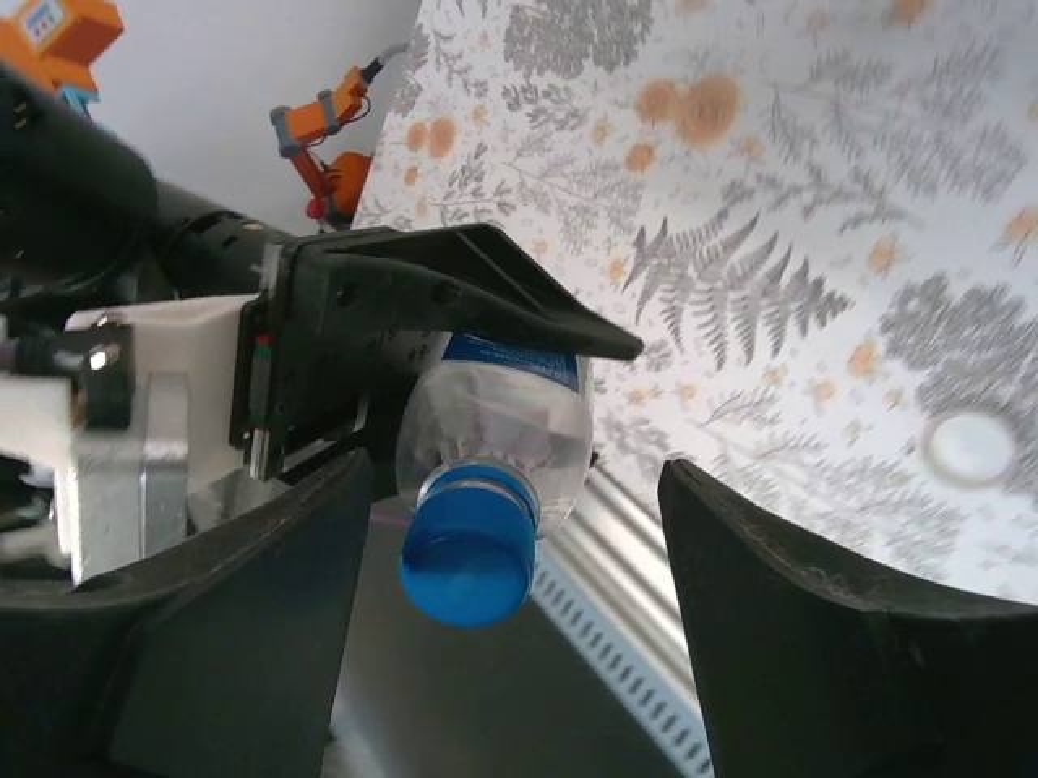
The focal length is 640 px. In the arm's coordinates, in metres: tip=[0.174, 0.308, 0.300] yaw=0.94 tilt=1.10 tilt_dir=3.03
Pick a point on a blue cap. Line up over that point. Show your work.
Blue cap: at (469, 556)
Going straight down, the gripper lands at: (514, 468)
Offset right in the image ≈ 0.002 m
Offset up in the image ≈ -0.018 m
Image right, in the arm's axes = (cos(yaw), sin(yaw)) = (cos(0.94), sin(0.94)) = (0.590, 0.808)
Image up, in the arm's axes = (-sin(yaw), cos(yaw)) = (-0.808, 0.590)
Move = offset right × image right + offset up × image up = 0.002 × (0.590, 0.808) + (-0.018) × (-0.808, 0.590) = (0.016, -0.009) m
Goal = tip + move = (0.174, 0.308) + (0.016, -0.009) = (0.190, 0.299) m
Length of the move = √(0.016² + (-0.009)²) = 0.018 m
Lined up before the move (within 0.02 m)? 0.018 < 0.02, so yes
